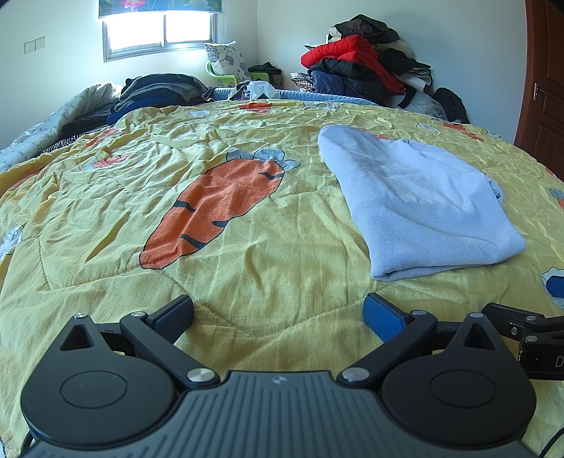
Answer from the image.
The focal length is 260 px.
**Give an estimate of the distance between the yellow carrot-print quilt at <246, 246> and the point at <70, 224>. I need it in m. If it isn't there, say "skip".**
0.195m

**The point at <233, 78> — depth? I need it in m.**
1.827m

